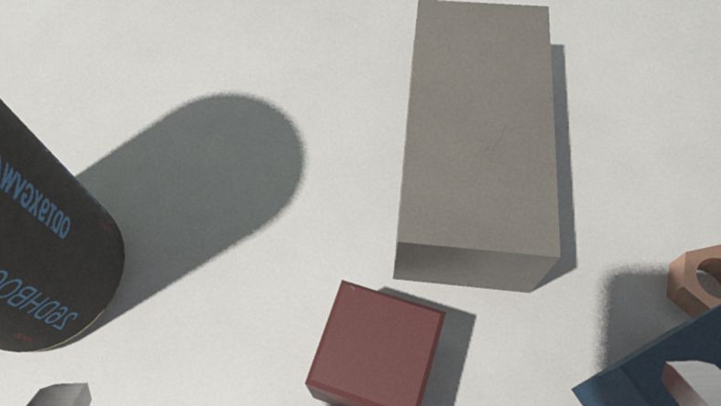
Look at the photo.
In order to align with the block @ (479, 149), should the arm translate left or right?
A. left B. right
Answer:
B
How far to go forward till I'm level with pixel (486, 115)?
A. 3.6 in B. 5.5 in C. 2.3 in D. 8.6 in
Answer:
A
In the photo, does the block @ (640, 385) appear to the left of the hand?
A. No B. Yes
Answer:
A
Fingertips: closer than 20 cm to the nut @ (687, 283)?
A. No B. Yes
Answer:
B
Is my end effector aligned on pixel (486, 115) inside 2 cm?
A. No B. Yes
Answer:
A
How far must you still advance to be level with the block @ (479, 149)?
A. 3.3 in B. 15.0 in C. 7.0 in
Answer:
A
